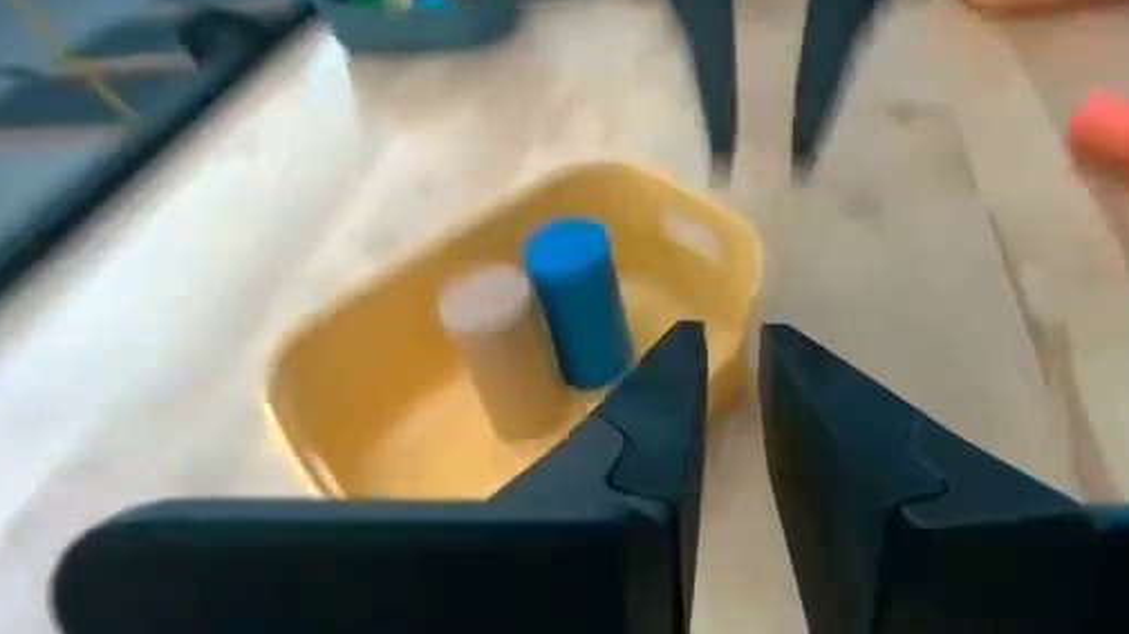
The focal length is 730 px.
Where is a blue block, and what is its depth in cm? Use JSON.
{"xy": [565, 247], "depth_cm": 24.9}
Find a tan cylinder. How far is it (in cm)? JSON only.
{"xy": [491, 319], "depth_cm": 22.8}
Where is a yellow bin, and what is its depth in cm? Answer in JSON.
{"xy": [372, 402], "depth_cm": 26.6}
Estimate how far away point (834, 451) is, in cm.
7.1
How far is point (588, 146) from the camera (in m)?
0.415
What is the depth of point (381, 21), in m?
0.525
